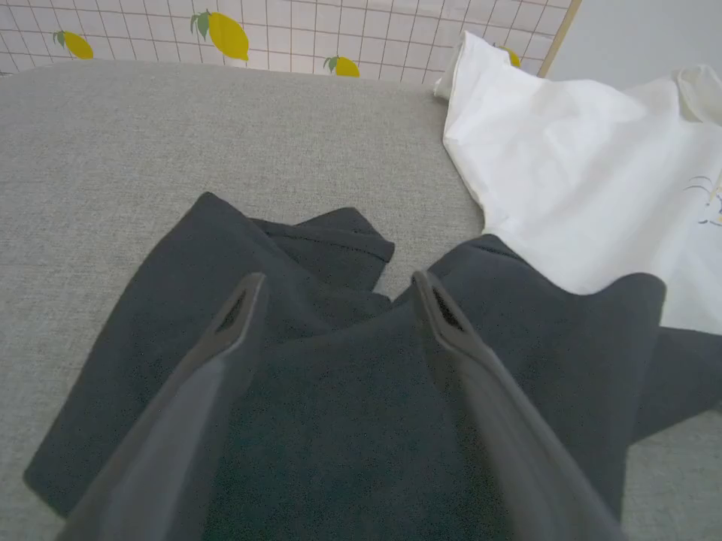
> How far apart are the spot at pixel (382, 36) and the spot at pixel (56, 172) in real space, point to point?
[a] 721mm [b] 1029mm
a
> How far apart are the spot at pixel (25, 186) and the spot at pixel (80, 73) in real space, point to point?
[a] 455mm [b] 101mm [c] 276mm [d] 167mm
d
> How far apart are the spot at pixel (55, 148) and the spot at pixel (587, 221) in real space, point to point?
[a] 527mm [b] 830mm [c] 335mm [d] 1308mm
c
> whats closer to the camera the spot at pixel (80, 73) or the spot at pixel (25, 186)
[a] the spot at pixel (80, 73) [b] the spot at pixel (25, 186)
b
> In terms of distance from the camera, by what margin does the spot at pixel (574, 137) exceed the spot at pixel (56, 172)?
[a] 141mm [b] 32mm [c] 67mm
c
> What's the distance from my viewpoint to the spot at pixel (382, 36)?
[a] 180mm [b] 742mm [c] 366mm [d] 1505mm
b
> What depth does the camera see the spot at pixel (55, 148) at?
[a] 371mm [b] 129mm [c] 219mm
c
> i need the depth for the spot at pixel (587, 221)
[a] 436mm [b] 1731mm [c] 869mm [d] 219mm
d
